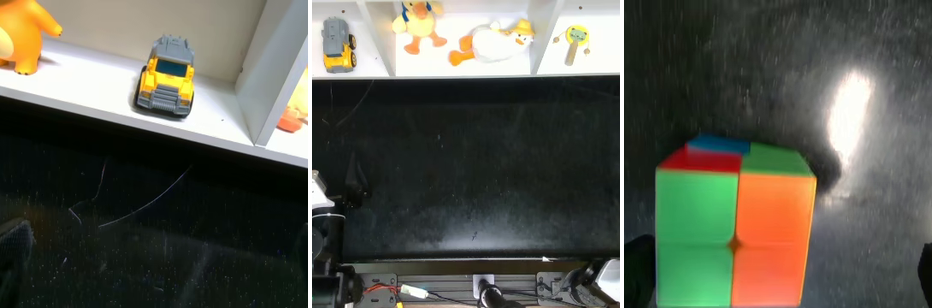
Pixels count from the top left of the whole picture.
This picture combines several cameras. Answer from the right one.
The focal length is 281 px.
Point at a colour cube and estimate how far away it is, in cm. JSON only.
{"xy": [734, 227], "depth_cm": 9.5}
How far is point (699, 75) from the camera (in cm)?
13.0
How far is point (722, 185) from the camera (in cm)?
9.1
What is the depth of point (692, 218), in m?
0.092
